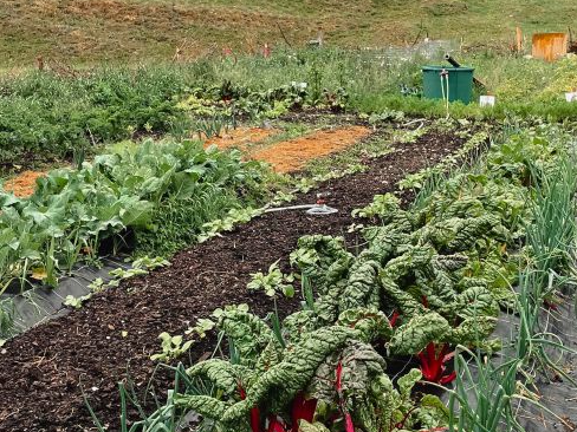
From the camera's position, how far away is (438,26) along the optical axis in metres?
33.2

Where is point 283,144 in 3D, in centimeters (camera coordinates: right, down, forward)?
(-7, -95, 1169)

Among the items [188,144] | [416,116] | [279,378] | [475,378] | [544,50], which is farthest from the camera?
[544,50]

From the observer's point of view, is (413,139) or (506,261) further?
(413,139)

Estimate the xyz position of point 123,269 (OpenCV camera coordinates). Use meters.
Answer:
(-1.17, 0.38, 6.21)

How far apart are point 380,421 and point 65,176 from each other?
401cm

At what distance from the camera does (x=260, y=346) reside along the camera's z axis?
151 inches

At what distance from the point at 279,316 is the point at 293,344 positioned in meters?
1.76

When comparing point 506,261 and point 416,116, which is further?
point 416,116

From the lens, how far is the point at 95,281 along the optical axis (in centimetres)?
580

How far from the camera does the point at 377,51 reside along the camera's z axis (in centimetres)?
2010

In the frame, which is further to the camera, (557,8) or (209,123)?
(557,8)

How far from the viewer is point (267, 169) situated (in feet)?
29.9

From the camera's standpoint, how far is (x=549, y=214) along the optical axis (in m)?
5.23

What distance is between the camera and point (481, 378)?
3132 millimetres

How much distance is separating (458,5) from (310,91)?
22292mm

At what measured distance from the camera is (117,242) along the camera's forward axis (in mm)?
6547

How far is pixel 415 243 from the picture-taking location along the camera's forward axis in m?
5.05

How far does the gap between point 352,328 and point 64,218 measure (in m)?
2.99

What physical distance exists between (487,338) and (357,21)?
31.0 metres

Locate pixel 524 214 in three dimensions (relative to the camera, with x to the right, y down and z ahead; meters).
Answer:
(1.64, -0.01, 6.08)

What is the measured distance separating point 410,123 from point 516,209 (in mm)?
7415

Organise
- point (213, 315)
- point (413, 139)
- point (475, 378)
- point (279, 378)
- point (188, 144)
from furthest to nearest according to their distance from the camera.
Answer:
point (413, 139)
point (188, 144)
point (213, 315)
point (475, 378)
point (279, 378)
